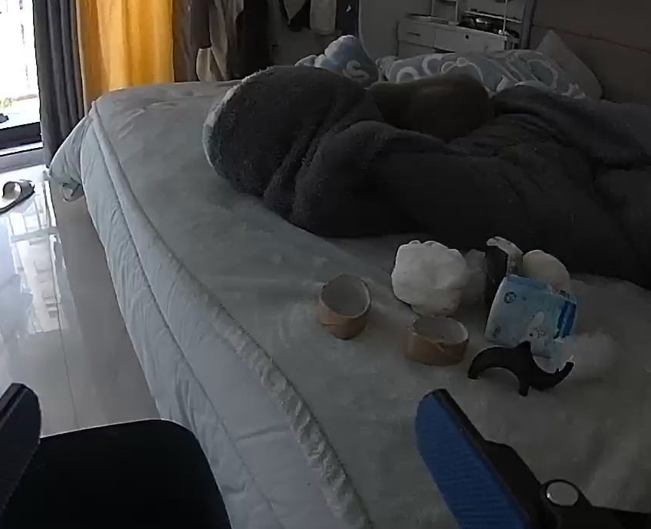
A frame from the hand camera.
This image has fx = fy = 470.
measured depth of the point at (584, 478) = 25.7 cm
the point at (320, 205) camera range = 50.1 cm
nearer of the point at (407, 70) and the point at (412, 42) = the point at (407, 70)
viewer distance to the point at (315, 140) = 52.0 cm
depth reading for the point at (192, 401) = 41.3 cm
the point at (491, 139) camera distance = 61.4 cm
